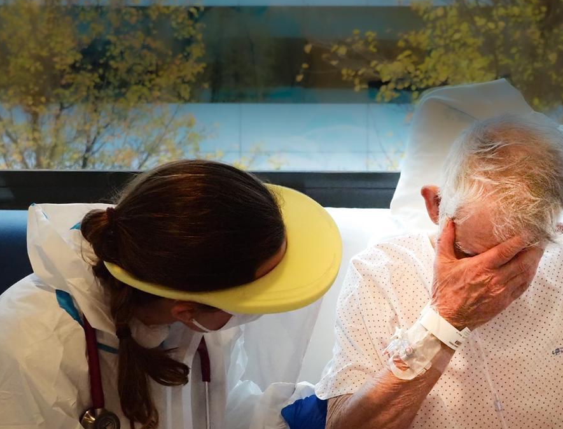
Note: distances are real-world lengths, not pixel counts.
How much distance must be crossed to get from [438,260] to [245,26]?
1591mm

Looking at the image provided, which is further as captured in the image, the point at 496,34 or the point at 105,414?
the point at 496,34

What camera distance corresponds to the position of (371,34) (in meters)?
2.94

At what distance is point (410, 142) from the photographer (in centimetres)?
240

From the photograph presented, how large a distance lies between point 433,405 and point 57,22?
6.67ft

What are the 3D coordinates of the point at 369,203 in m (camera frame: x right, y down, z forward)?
(0.29, -0.03, 2.96)

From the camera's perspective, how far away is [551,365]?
1.72m

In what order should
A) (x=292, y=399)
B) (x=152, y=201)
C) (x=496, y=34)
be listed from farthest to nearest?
(x=496, y=34) > (x=292, y=399) > (x=152, y=201)

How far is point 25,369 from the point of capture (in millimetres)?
1432

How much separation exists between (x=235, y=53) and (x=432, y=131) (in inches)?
37.3

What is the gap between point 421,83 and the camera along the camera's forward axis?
295 cm

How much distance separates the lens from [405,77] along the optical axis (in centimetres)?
296

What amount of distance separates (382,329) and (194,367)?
372 mm

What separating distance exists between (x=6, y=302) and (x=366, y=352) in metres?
0.65

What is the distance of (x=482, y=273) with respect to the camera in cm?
158

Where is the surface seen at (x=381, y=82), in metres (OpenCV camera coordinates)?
(0.33, -0.44, 2.97)

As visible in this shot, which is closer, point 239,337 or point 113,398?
point 113,398

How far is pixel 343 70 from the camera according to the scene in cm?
298

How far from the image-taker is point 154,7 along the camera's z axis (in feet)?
10.0

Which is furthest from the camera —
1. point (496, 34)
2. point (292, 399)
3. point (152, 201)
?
point (496, 34)

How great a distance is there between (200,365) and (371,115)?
146 centimetres

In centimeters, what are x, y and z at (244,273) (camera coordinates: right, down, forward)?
(-6, 9, 141)

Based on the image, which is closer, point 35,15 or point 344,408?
point 344,408
